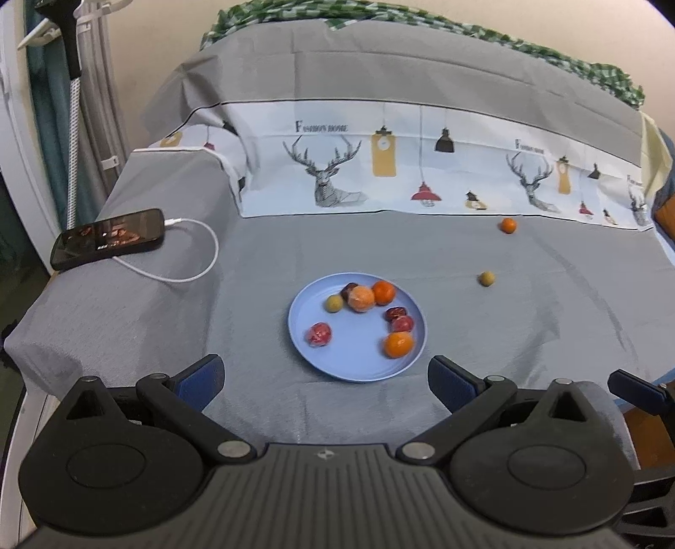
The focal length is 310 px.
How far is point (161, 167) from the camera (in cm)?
47.4
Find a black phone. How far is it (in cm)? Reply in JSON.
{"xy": [139, 231], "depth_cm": 33.7}
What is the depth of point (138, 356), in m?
0.259
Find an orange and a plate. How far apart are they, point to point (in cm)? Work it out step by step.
Orange: pixel (399, 343), depth ≈ 41.1 cm
Plate: pixel (355, 355), depth ≈ 42.4 cm
Difference in the image plane ≈ 6.2 cm
Depth difference = 42.4 - 41.1 = 1.3 cm
Distance = √(difference in the image plane² + depth difference²) = √(6.2² + 1.3²) = 6.3 cm
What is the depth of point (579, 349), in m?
0.411
